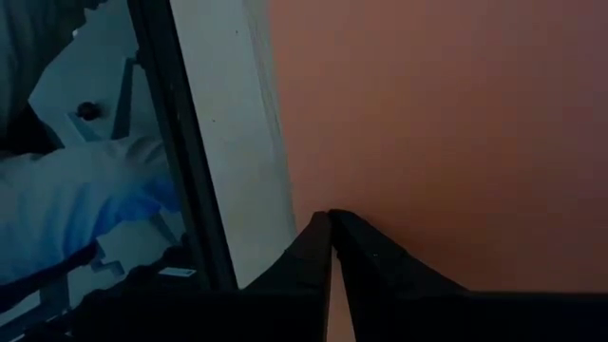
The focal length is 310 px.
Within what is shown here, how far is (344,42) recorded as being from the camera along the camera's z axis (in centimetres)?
9.3

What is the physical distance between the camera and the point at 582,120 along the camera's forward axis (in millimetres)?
82

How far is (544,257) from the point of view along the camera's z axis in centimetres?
9.2

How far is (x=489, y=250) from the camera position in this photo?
9.6cm

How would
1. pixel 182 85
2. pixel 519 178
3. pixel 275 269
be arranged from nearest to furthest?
pixel 275 269
pixel 519 178
pixel 182 85

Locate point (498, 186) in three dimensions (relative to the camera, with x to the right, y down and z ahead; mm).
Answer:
(57, 4, 91)

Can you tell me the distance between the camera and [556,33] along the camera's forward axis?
0.258ft

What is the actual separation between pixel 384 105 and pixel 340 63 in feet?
0.062

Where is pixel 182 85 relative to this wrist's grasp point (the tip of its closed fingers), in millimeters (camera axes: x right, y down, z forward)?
(-58, -52, 9)

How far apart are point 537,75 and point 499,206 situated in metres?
0.038

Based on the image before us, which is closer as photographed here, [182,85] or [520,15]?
[520,15]

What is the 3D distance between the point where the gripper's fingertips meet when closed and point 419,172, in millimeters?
34

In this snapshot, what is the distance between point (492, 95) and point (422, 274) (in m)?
0.056

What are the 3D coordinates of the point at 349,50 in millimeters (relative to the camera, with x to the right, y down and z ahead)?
(13, -37, 93)

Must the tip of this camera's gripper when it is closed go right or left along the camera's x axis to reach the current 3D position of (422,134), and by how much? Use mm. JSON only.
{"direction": "right", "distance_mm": 25}

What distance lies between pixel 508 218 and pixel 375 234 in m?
0.043

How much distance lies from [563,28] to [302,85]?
2.79 inches

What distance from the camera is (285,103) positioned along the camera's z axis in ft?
0.338

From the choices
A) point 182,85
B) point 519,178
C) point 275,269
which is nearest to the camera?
point 275,269

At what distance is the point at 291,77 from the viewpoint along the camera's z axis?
3.95 inches

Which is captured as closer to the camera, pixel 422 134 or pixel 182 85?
pixel 422 134

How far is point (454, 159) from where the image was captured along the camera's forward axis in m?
0.092

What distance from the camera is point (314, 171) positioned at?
0.105m

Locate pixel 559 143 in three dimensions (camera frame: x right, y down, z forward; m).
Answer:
(0.070, -0.008, 0.084)

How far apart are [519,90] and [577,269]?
0.057 meters
